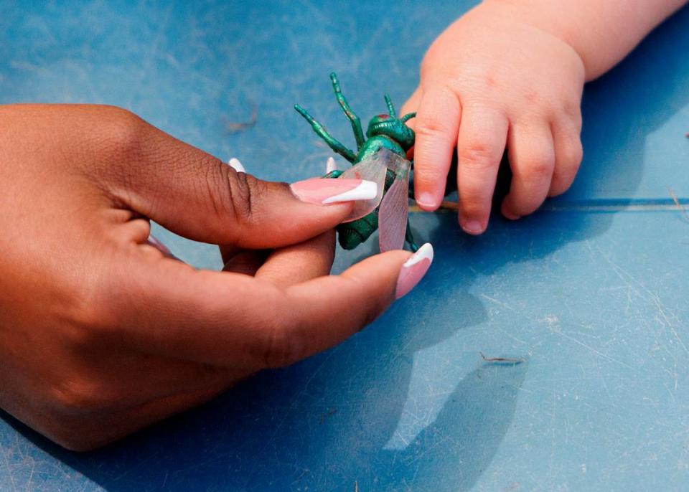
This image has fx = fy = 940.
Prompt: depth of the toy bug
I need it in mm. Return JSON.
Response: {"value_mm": 224}

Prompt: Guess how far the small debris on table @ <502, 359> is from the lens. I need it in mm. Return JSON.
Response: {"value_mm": 227}

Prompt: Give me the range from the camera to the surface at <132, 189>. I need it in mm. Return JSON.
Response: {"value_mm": 191}

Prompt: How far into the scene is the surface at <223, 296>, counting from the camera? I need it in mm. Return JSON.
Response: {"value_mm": 178}

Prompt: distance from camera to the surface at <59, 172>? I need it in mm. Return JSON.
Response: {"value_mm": 185}

